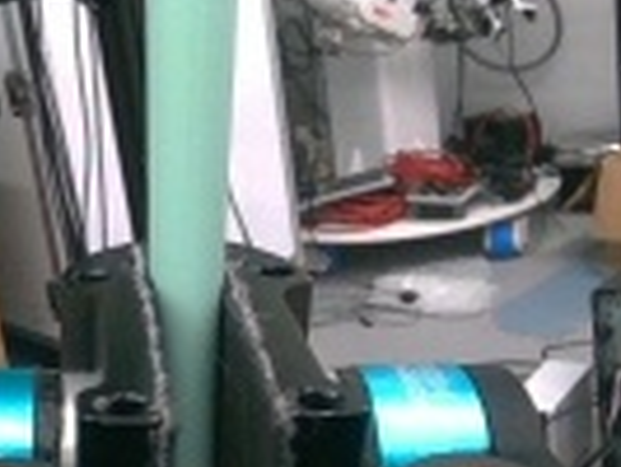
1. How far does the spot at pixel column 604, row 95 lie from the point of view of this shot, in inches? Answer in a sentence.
Relative to the camera, the spot at pixel column 604, row 95 sits at a depth of 144.9 inches.
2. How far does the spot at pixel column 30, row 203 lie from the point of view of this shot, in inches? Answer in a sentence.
Relative to the camera, the spot at pixel column 30, row 203 sits at a depth of 97.2 inches.
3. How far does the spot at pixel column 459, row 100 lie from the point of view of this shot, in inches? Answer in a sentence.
Relative to the camera, the spot at pixel column 459, row 100 sits at a depth of 152.7 inches.
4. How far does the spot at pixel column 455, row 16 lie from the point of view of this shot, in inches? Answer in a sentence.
Relative to the camera, the spot at pixel column 455, row 16 sits at a depth of 138.3 inches.
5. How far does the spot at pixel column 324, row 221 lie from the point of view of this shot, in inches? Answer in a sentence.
Relative to the camera, the spot at pixel column 324, row 221 sits at a depth of 127.9 inches.
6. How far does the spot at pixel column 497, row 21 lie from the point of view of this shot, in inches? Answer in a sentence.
Relative to the camera, the spot at pixel column 497, row 21 sits at a depth of 138.0 inches.
